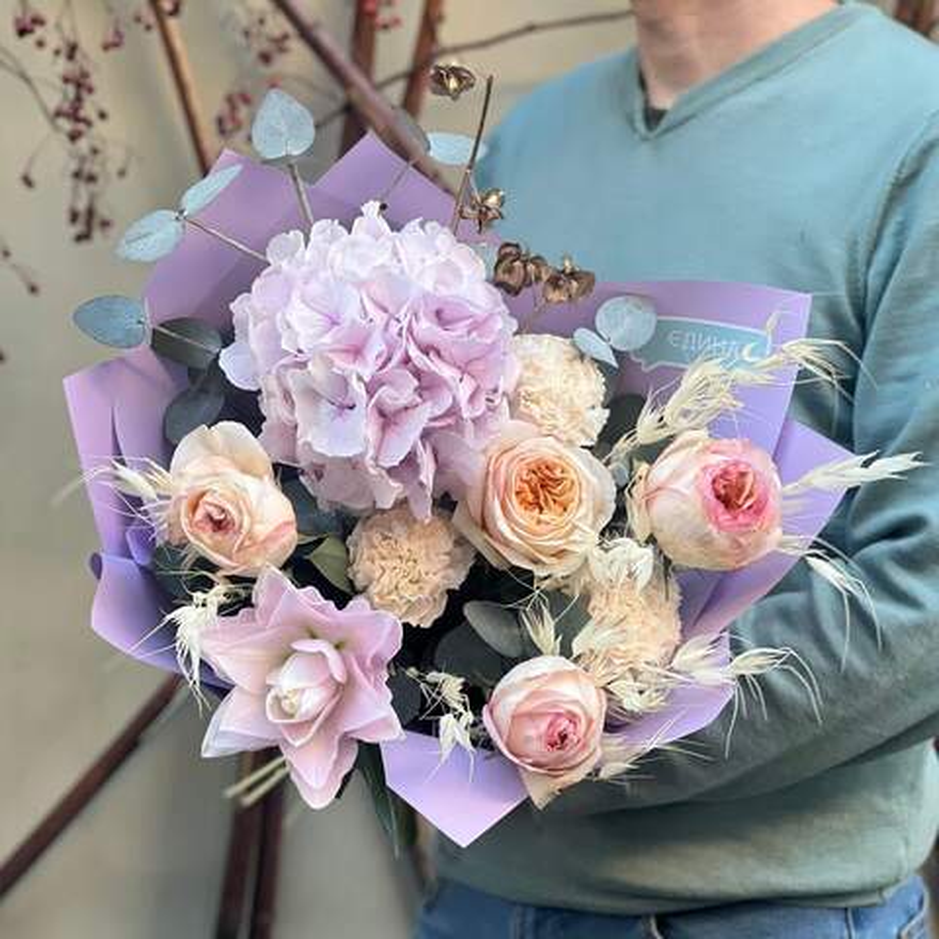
In three-dimensional space, how far apart are the bouquet of flowers seen at (x=437, y=484) and the spot at (x=306, y=390)? Answer: 87 millimetres
What's the camera depth reading for the lilac wrapping paper seen at (x=229, y=272)? Answer: 1164 millimetres
i need the depth for the pink hydrangea seen at (x=374, y=360) Answer: 1029 millimetres
How far away from the viewer does the bouquet of flowers seen at (x=437, y=484) sit? Answer: 1077 millimetres
